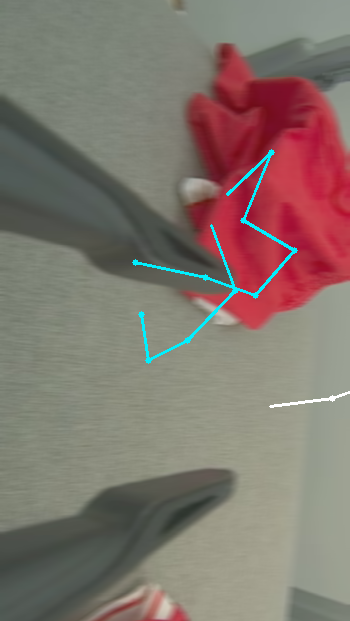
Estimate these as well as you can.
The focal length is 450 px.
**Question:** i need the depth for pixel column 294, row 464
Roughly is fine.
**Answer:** ~17 in

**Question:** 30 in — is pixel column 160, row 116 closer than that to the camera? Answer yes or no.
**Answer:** yes

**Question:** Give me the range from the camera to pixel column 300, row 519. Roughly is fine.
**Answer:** ~29 in

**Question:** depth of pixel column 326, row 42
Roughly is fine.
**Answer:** ~29 in

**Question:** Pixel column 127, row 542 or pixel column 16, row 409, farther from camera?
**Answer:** pixel column 16, row 409

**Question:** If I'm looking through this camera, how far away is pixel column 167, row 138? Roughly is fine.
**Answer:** ~12 in

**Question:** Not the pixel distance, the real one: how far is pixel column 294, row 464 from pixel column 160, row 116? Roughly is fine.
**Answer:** ~14 in

